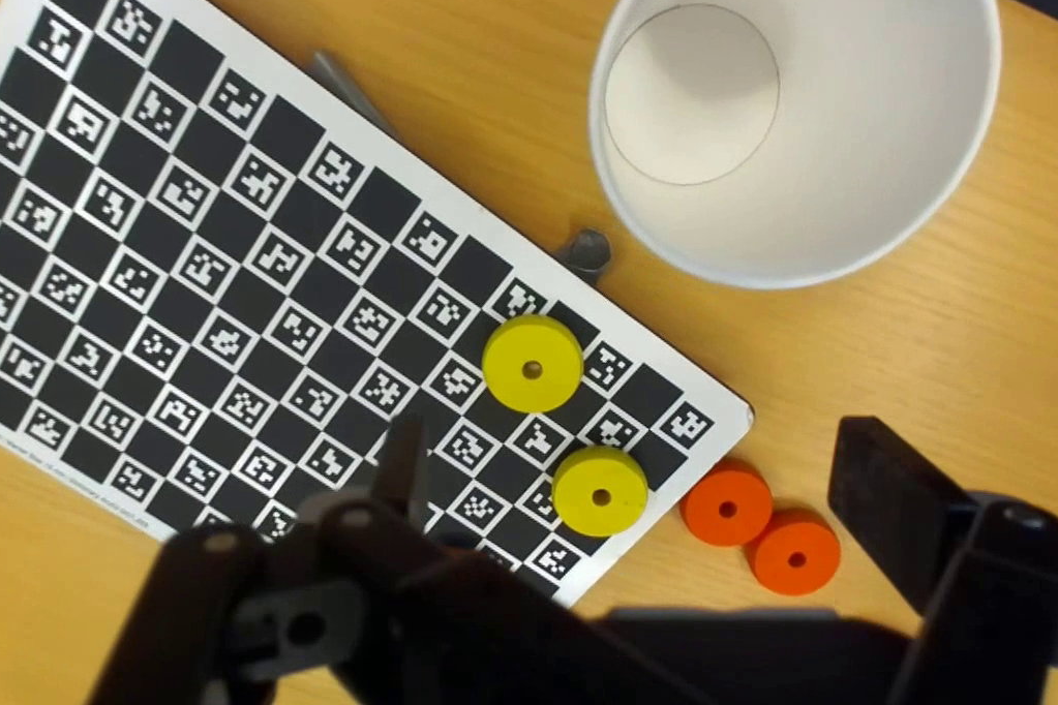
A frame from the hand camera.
| the white cup at (792, 91) depth from viewpoint | 0.25 m. |
| the yellow disc at (531, 355) measured width | 0.04 m. |
| depth of the orange disc at (728, 501) | 0.31 m. |
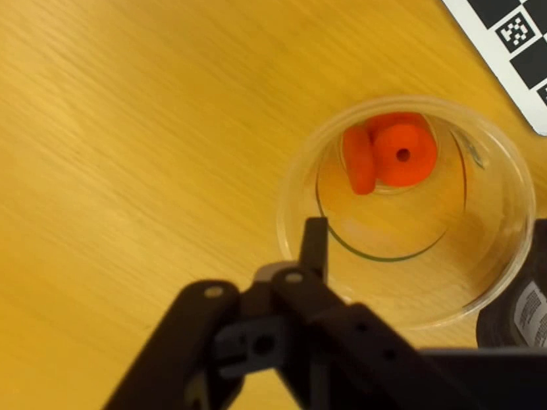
| the orange disc at (403, 142) depth from viewpoint | 0.25 m. |
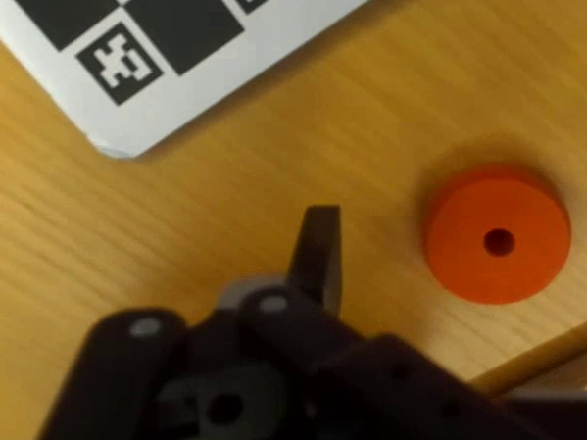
| the orange disc at (499, 223) depth from viewpoint | 0.18 m. |
